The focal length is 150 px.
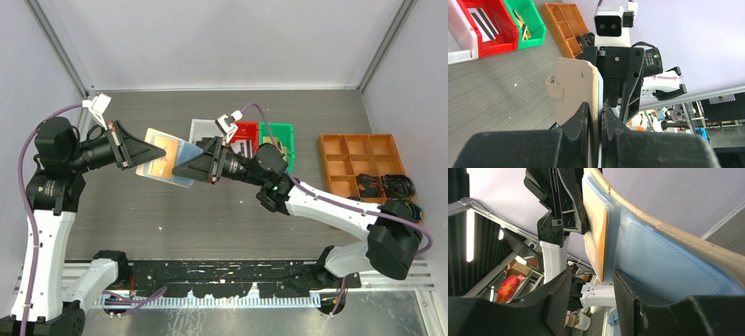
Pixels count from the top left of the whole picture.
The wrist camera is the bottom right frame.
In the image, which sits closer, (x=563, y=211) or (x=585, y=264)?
(x=563, y=211)

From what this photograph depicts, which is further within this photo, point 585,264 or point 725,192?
point 585,264

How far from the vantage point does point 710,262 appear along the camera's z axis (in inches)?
3.10

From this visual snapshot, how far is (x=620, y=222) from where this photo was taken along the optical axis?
0.106 meters

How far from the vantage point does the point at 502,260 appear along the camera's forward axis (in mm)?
4232

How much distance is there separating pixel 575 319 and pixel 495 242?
2.589m

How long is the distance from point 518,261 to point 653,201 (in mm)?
4220

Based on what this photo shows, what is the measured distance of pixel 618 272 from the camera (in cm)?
13.1

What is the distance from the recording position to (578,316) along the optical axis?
11.601ft

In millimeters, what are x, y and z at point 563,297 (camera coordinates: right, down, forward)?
(-23, 32, 111)

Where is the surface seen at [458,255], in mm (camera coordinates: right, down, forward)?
(-2356, 37, 2589)

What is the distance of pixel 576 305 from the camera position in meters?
0.452

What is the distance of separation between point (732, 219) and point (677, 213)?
0.165 metres

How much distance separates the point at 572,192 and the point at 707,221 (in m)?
0.627

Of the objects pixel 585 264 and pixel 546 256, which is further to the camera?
pixel 585 264

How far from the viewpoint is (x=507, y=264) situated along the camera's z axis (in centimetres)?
421.7

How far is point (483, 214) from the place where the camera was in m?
0.704
